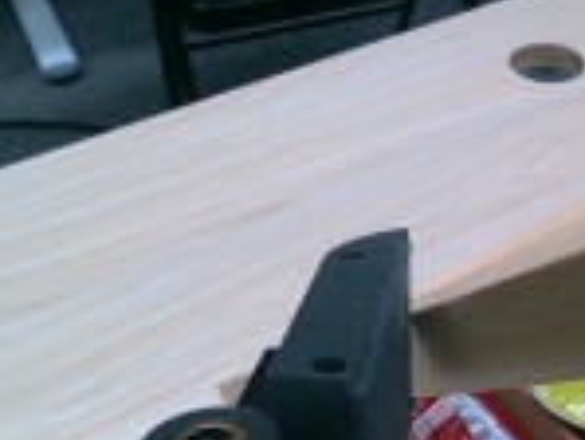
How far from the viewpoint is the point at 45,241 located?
0.46 meters

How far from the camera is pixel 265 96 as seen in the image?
1.784 feet

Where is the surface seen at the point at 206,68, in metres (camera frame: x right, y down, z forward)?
(-0.154, -0.291, 1.746)

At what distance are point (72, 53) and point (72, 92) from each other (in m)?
0.10

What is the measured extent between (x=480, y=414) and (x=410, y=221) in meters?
0.20

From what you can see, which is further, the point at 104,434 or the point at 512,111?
the point at 512,111

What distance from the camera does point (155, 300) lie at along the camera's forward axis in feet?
1.37

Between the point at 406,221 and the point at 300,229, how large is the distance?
2.13 inches

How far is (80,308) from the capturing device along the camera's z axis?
1.383ft

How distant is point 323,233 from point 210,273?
59 mm

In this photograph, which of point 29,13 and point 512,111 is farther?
point 29,13

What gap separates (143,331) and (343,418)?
33.9 cm

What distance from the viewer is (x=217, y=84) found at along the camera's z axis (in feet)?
5.59

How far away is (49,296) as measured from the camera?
429mm

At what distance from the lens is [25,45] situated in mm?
1934

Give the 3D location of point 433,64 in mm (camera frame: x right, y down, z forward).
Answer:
(93, -101, 554)

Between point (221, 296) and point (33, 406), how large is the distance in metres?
0.09

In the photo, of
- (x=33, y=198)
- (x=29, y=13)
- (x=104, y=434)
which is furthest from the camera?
(x=29, y=13)

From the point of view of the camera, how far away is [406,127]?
0.50 metres

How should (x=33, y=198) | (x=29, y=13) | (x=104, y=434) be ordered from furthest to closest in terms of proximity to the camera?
1. (x=29, y=13)
2. (x=33, y=198)
3. (x=104, y=434)

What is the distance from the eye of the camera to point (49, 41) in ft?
6.13

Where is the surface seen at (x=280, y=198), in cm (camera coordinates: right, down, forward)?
(-0.4, -1.1, 46.6)
